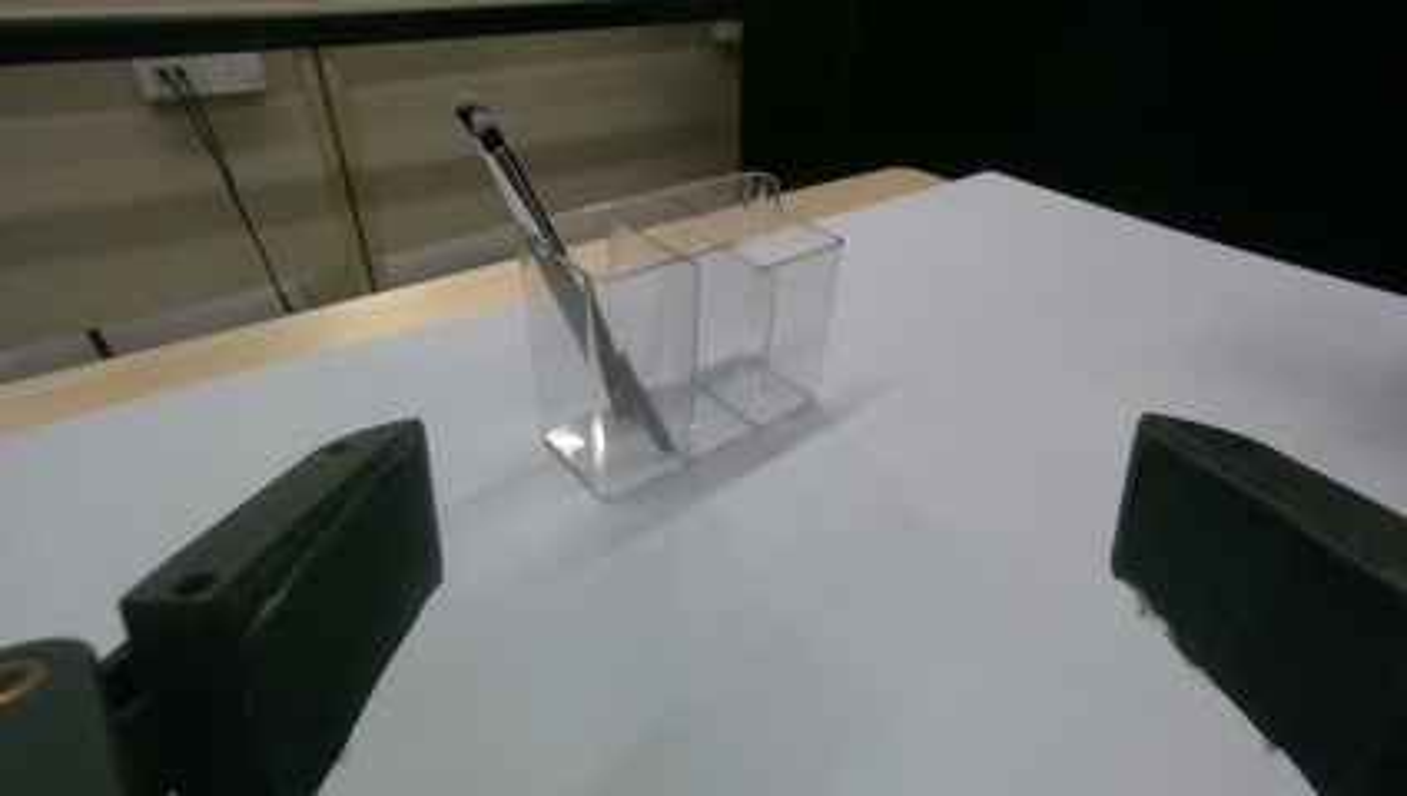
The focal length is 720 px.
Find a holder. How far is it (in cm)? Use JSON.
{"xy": [681, 303], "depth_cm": 26.4}
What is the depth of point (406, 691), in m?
0.22
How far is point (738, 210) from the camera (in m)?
0.34
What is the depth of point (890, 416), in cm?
35.3
